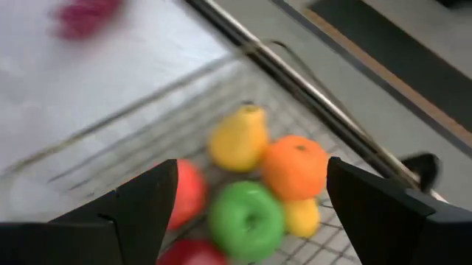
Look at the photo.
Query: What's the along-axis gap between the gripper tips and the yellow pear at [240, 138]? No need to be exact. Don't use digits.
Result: Fifteen centimetres
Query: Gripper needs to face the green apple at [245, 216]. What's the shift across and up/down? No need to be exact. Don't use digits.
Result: Left: zero centimetres and down: ten centimetres
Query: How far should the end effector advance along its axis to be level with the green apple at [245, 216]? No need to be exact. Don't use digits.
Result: Nine centimetres
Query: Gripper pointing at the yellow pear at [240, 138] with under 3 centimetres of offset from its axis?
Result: No
